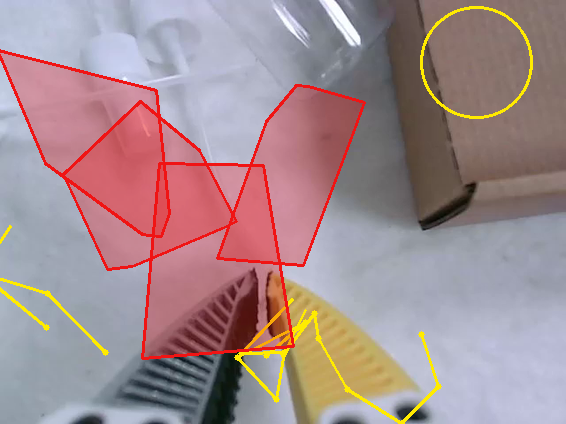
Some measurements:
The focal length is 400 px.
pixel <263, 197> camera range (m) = 0.17
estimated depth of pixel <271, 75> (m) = 0.17
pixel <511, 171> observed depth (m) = 0.15
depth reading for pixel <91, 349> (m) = 0.16
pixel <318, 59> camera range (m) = 0.17
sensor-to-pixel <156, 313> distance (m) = 0.16
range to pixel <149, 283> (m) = 0.16
